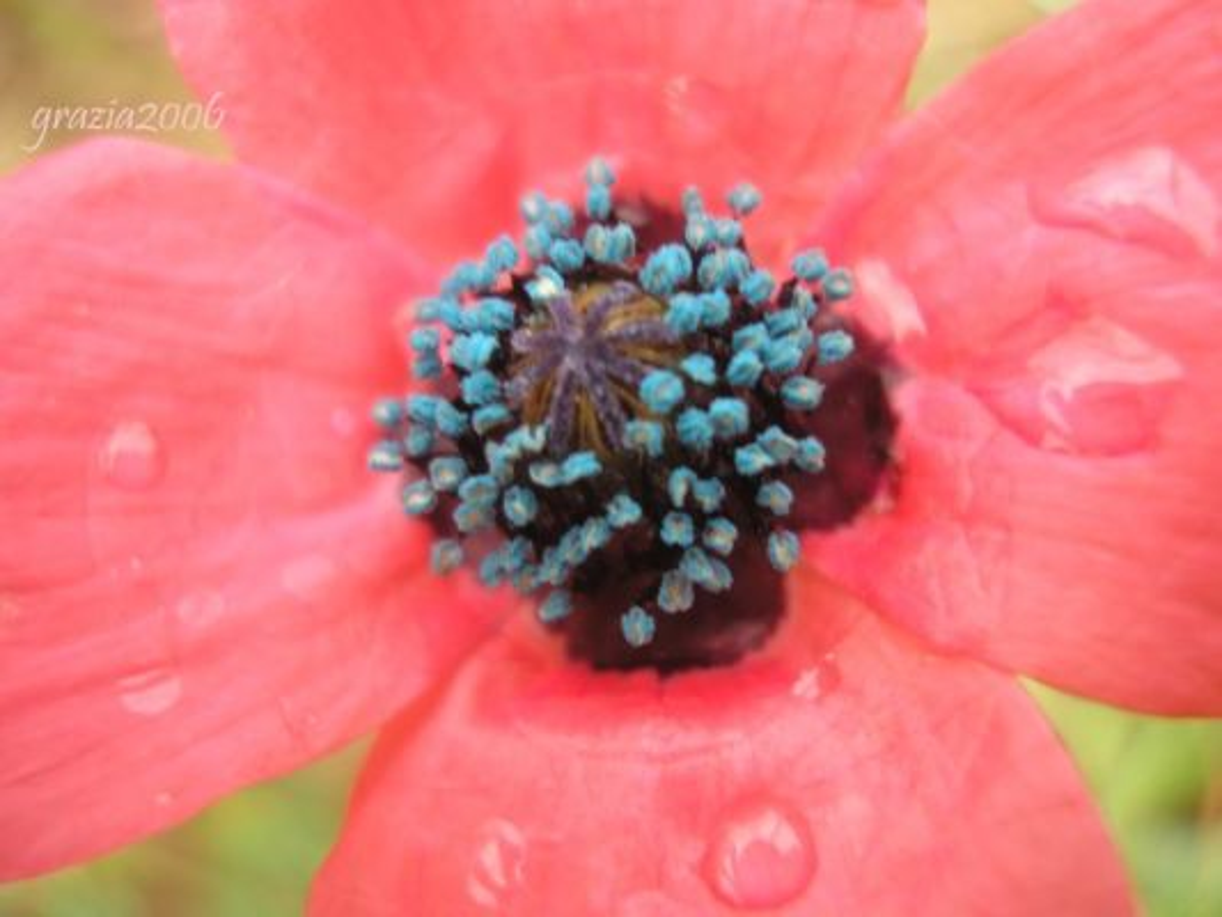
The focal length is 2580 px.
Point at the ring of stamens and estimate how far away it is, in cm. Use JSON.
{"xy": [613, 409], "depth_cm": 9.8}
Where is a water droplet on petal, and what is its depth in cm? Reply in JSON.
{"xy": [1087, 390], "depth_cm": 9.5}
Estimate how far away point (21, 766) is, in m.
0.10
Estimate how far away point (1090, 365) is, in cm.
9.6
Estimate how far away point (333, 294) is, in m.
0.11
